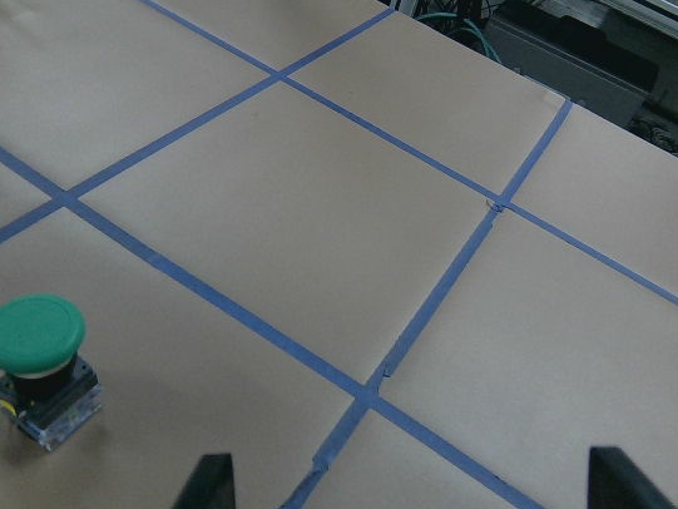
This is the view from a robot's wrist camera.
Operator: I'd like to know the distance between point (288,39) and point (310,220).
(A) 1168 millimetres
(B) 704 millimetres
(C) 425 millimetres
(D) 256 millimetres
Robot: D
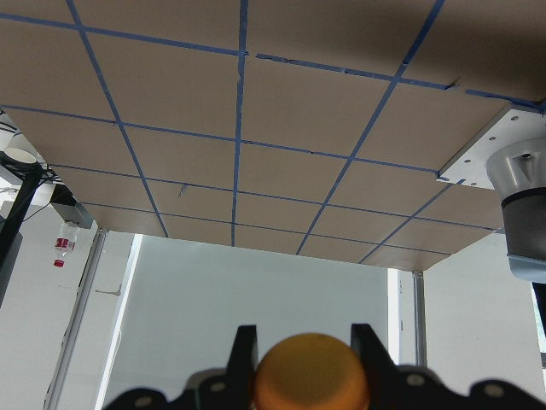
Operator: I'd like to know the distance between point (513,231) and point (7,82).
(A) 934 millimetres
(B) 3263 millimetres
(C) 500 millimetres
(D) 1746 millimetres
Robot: A
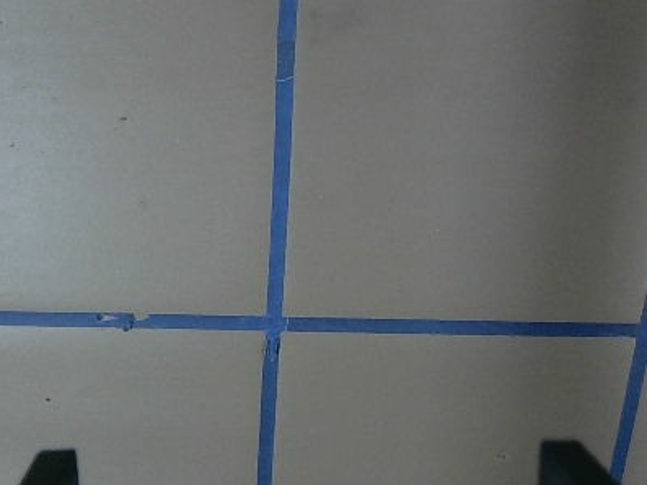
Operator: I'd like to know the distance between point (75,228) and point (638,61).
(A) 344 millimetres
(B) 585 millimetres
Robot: A
